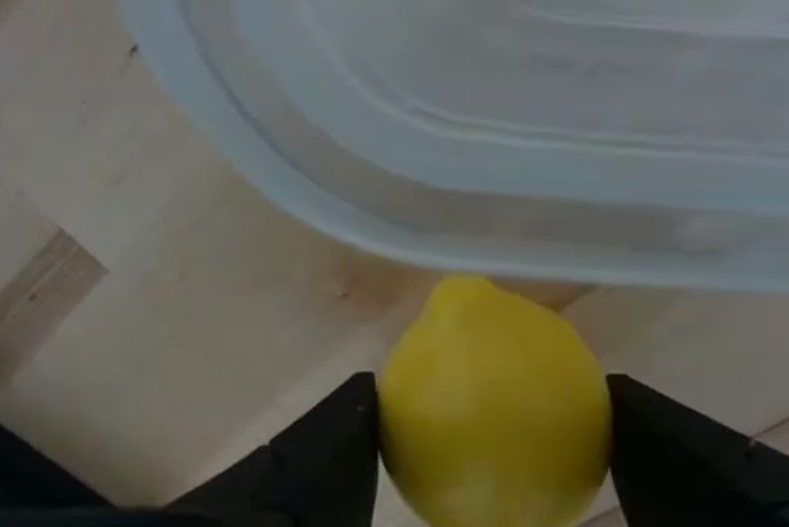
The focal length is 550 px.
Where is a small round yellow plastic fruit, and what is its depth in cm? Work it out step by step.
Position in the image: (493, 388)
Endpoints: (391, 351), (597, 488)
Span in pixels = sqrt((597 - 391)^2 + (488 - 351)^2) = 247 px
Physical span ≈ 4.2 cm
Depth = focal length * physical span / span in pixels = 550 * 4.2 / 247 = 9.4 cm
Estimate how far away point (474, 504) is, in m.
0.089
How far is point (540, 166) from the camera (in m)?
0.108
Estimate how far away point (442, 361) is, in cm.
8.9
